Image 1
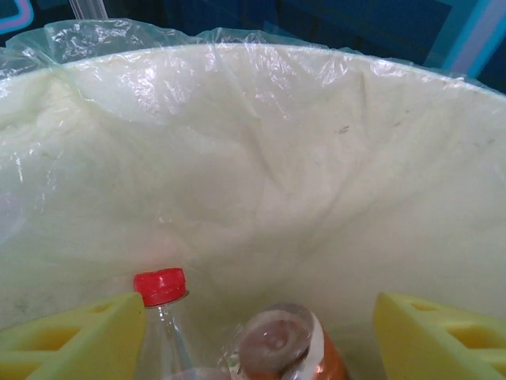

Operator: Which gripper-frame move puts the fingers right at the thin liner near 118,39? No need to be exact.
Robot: left: 47 millimetres; up: 73 millimetres; forward: 45 millimetres
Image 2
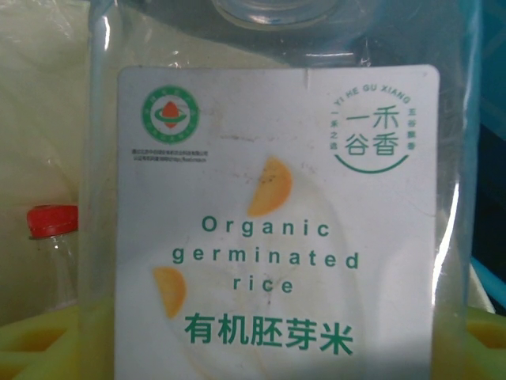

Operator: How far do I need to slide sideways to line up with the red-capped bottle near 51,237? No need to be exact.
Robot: left: 128 millimetres
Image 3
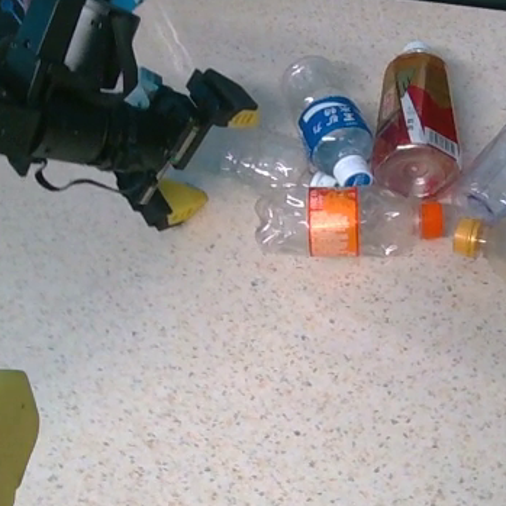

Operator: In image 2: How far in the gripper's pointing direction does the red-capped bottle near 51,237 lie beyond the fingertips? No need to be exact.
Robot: 91 millimetres
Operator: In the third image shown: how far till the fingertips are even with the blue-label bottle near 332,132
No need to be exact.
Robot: 411 millimetres
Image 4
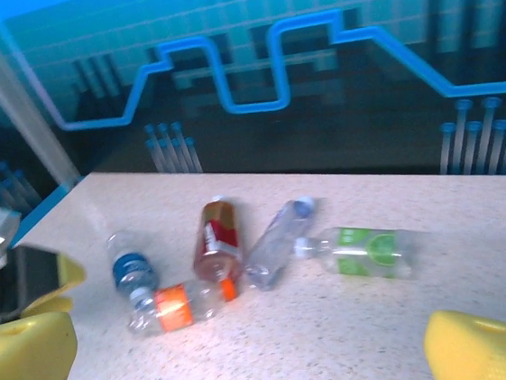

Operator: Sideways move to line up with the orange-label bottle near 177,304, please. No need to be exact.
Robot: left: 92 millimetres
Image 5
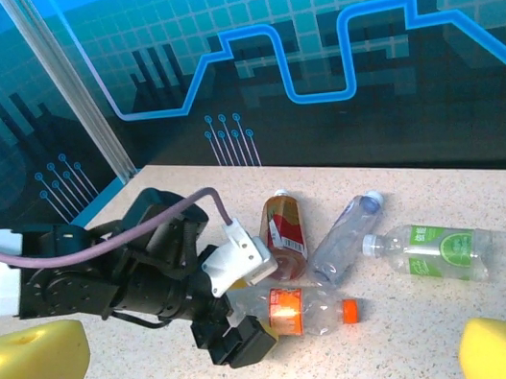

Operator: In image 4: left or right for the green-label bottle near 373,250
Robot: right
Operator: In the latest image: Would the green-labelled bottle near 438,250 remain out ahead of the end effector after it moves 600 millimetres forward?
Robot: nope
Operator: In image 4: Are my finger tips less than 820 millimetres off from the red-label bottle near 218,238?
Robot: yep
